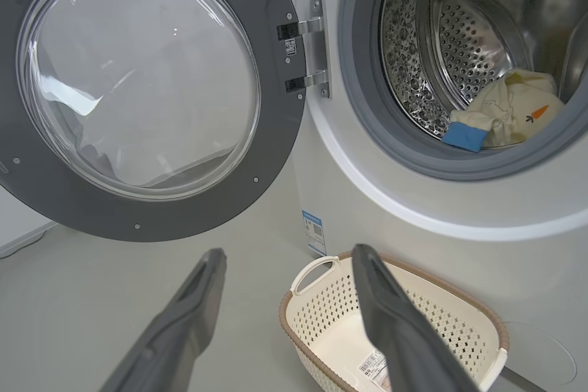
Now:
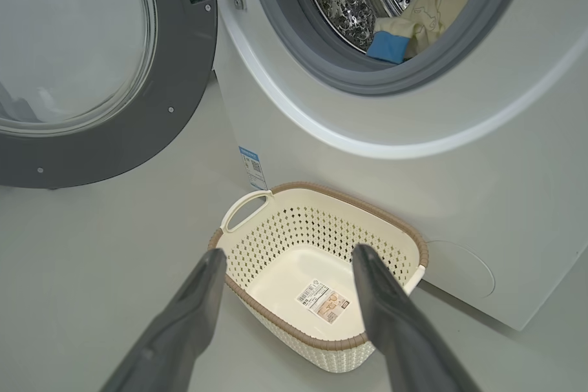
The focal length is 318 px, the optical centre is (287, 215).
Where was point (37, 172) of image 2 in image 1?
[135, 227]
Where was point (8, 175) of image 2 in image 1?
[113, 230]
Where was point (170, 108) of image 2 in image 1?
[255, 178]
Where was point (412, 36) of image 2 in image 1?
[490, 129]
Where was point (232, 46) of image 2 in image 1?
[314, 128]
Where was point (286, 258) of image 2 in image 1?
[346, 322]
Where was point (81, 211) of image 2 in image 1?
[143, 258]
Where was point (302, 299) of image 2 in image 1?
[364, 369]
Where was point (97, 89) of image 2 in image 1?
[201, 161]
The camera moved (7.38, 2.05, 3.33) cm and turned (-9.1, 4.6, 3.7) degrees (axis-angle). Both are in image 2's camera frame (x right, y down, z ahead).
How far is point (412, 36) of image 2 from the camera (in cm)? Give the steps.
Match in image 1: (490, 129)
Lens distortion: small
Without the rotation = (490, 129) rotated by (9.1, -4.6, -3.7) degrees = (459, 65)
Disparity in x = 459 − 412 = 47 px
Pixels from centre = 459 − 287 = 172 px
Depth = (focal length × move right − pixels from centre × move ahead) ÷ disparity = (318 × 7.38 − 172 × 3.33) ÷ 47 = (2346.84 − 572.76) ÷ 47 = 1774.08 ÷ 47 = 37.7 cm
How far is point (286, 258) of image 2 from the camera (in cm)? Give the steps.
Match in image 1: (346, 322)
Lens distortion: small
Without the rotation = (346, 322) rotated by (9.1, -4.6, -3.7) degrees = (323, 264)
Disparity in x = 323 − 286 = 37 px
Pixels from centre = 323 − 287 = 36 px
Depth = (focal length × move right − pixels from centre × move ahead) ÷ disparity = (318 × 7.38 − 36 × 3.33) ÷ 37 = (2346.84 − 119.88) ÷ 37 = 2226.96 ÷ 37 = 60.2 cm
